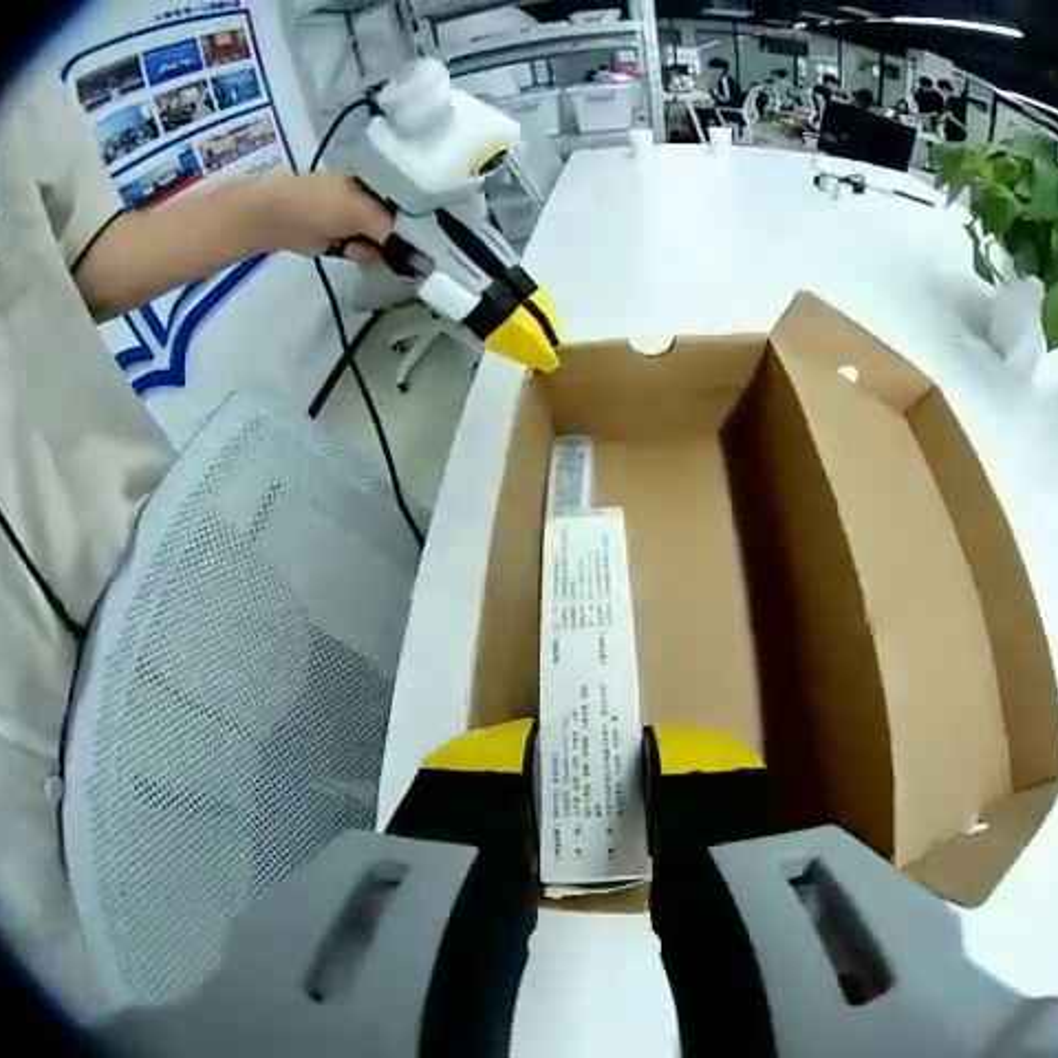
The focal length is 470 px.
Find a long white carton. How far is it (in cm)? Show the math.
Pixel: (591, 684)
Edge pixels: (540, 705), (637, 699)
Apparent size = sqrt((637 - 540)^2 + (705 - 699)^2) = 97 px
Actual size ≈ 2.5 cm
Distance from the camera = focal length * actual size / apparent size = 470 * 2.5 / 97 = 12.1 cm
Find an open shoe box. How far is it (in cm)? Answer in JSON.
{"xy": [856, 596], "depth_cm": 16.8}
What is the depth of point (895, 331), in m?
0.41
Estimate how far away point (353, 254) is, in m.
0.21
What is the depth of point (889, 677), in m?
0.14
